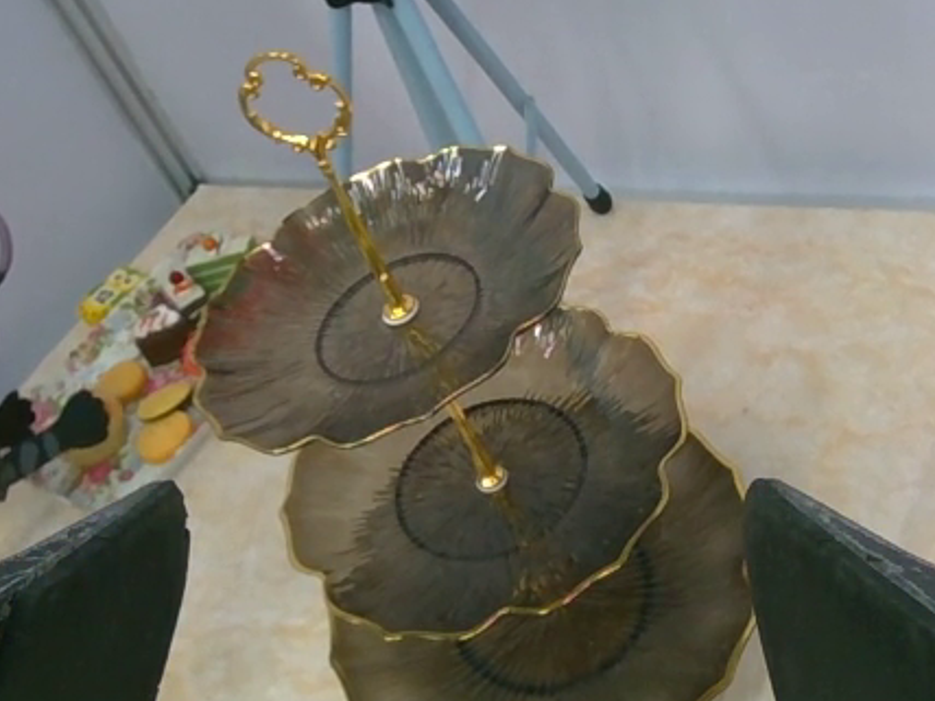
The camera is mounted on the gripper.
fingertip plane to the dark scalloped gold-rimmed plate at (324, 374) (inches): 6.6
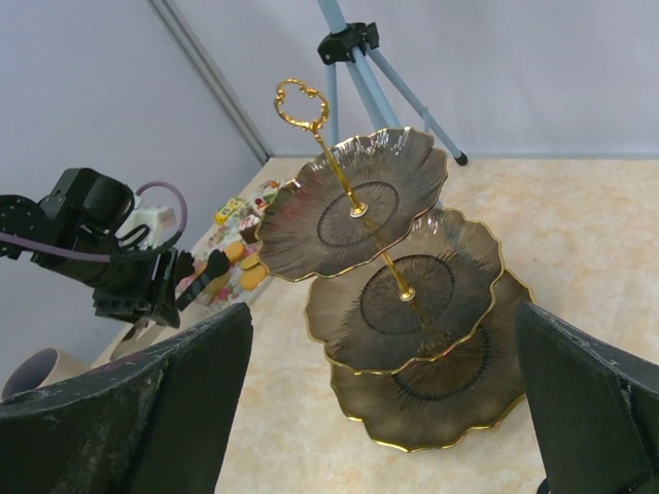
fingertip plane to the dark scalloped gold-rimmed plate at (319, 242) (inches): 6.3
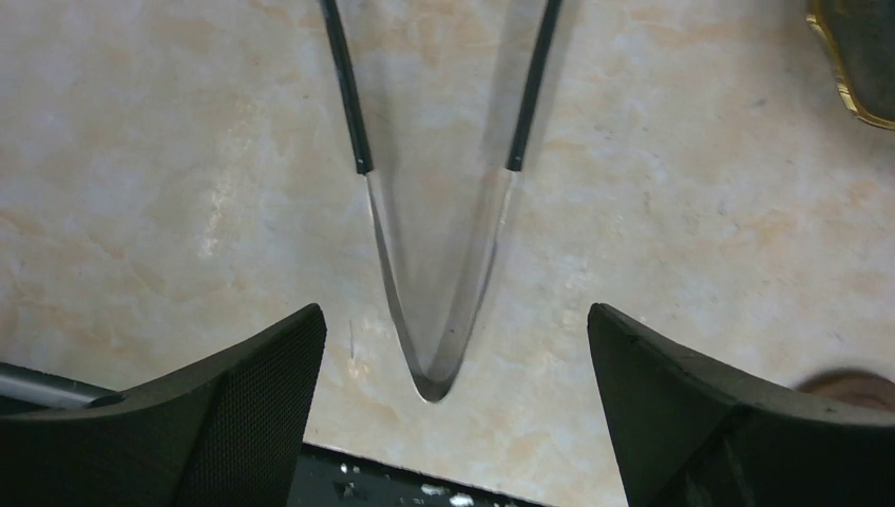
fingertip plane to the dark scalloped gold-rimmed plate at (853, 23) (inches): 4.1
